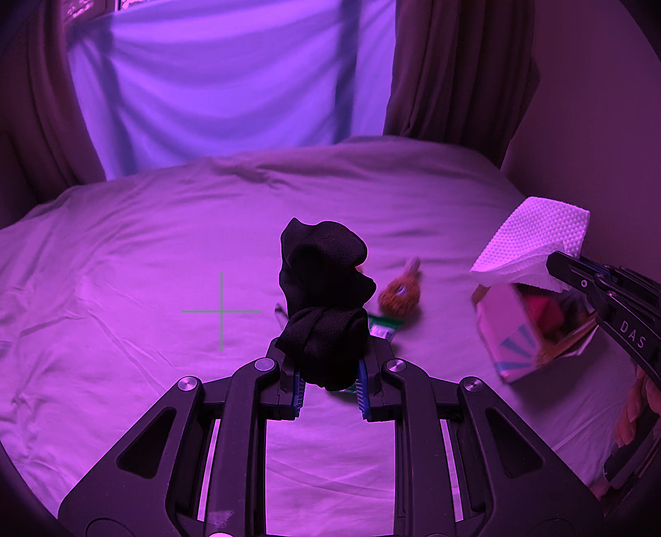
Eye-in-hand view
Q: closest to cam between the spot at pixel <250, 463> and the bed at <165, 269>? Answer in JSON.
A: {"answer": "spot at pixel <250, 463>"}
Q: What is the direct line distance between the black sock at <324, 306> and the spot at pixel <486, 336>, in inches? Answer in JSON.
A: {"answer_in": 12}
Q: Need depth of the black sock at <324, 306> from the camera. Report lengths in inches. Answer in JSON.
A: {"answer_in": 3}
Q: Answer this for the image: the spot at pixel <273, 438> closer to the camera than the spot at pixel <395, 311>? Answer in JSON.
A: {"answer": true}
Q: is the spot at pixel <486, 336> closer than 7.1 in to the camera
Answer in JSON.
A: {"answer": false}
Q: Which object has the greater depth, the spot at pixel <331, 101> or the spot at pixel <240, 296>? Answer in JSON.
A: {"answer": "spot at pixel <331, 101>"}
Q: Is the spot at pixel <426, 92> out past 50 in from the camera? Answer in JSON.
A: {"answer": false}
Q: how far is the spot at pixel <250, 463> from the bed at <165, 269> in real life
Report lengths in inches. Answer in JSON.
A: {"answer_in": 15}
